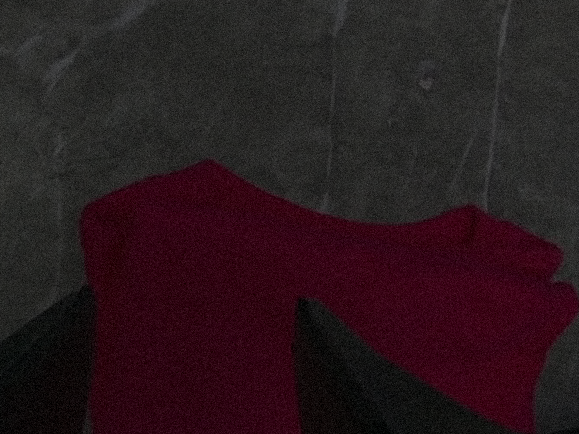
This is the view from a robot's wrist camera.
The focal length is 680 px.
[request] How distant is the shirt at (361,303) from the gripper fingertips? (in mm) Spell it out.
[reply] one hundred ninety-five millimetres
